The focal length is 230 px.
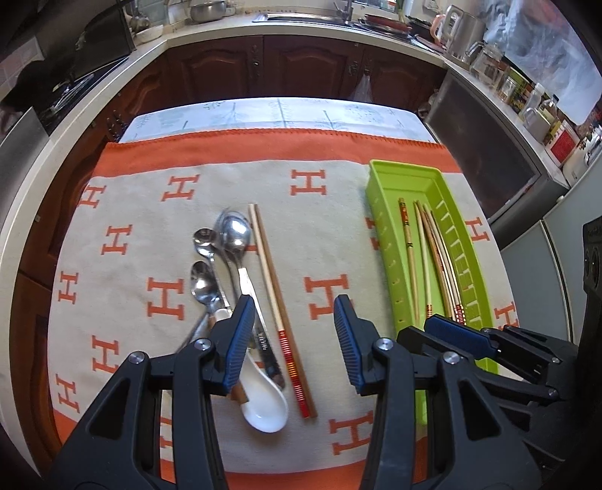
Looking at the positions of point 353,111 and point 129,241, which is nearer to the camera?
point 129,241

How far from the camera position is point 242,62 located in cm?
64.8

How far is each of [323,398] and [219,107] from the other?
50.3cm

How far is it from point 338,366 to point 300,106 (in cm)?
44.2

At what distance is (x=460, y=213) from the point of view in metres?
0.243

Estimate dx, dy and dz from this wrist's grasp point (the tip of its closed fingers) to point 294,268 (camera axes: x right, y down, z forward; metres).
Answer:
(-0.001, -0.001, 0.112)

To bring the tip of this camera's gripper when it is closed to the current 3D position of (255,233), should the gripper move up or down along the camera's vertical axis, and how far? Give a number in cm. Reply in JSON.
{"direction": "up", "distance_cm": 3.9}

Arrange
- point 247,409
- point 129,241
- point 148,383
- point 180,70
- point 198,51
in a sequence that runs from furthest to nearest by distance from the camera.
point 180,70 > point 198,51 > point 129,241 > point 247,409 > point 148,383

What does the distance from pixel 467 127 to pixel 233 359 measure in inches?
37.86

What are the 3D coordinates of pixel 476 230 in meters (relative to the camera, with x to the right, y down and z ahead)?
(0.292, -0.010, 0.288)

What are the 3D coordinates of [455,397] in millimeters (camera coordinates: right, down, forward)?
(50, 50, 46)

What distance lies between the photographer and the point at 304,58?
660 millimetres

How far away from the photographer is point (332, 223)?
27.3cm

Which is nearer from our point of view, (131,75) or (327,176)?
(327,176)

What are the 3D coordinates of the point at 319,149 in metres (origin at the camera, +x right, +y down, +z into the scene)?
(0.037, -0.132, 0.334)

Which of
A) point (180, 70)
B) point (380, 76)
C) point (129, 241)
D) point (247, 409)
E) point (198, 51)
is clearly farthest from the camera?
point (380, 76)

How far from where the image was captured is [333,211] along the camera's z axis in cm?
28.2

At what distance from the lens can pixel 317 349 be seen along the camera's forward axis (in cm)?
20.4

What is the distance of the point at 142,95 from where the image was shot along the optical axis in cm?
48.8

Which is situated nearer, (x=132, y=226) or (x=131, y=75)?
(x=132, y=226)

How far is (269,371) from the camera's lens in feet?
0.616

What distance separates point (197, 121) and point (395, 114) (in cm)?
42.4

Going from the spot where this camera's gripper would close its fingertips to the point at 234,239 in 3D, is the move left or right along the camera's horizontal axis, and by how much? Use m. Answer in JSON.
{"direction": "left", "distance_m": 0.065}

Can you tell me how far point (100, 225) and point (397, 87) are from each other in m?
1.068

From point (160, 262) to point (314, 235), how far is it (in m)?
0.182

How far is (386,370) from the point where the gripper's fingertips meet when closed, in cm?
7.3

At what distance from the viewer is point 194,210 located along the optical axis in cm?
26.9
